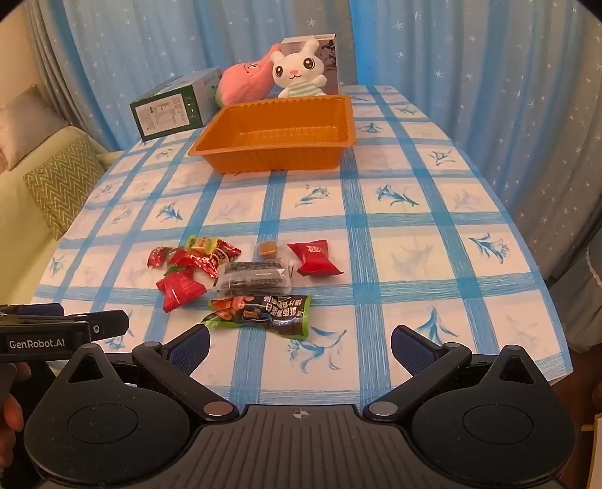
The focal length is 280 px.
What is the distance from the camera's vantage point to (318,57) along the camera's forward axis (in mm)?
563

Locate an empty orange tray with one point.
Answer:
(211,145)

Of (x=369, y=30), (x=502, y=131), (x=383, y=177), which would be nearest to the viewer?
(x=383, y=177)

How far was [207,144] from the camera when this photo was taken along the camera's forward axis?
0.461 m

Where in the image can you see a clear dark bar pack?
(254,278)

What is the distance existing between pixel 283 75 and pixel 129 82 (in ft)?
3.128

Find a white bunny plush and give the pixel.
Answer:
(297, 73)

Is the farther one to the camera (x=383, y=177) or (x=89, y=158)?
(x=89, y=158)

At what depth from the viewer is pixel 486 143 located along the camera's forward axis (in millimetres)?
785

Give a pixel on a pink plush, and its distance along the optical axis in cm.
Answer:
(245, 81), 62.5 cm

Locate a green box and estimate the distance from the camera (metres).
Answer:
(169,109), 0.612 metres

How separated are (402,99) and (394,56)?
7.94 inches

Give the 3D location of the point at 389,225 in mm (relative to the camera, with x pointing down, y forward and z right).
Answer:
(-46, 354, 117)

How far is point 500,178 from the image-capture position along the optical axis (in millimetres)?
872

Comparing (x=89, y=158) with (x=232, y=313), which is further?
(x=89, y=158)

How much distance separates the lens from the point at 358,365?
9.59 inches

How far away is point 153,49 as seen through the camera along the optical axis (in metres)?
0.790

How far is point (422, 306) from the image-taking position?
0.272 m

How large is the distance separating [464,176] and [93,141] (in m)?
1.721

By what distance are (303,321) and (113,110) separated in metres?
1.525

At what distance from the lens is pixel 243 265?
312 millimetres

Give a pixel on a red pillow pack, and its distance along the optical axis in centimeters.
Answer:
(314, 259), 29.5 centimeters

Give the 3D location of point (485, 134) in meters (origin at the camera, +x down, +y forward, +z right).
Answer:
(-0.441, 0.758, 0.650)
